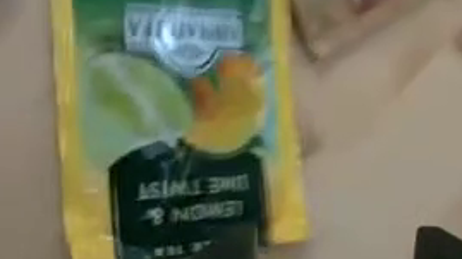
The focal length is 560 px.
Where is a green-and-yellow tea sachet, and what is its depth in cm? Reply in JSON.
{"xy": [179, 138], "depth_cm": 14.5}
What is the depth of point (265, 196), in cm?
15.7
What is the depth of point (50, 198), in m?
0.131
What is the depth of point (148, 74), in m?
0.142
